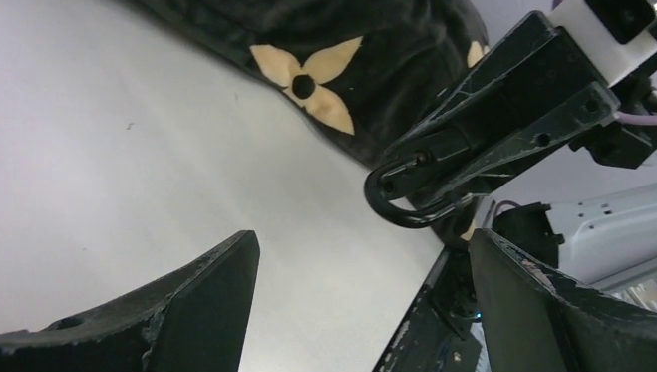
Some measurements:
estimated depth of point 262,6: 45.4 centimetres
estimated depth of point 81,110: 35.8 centimetres
estimated depth of point 376,296: 47.2 centimetres
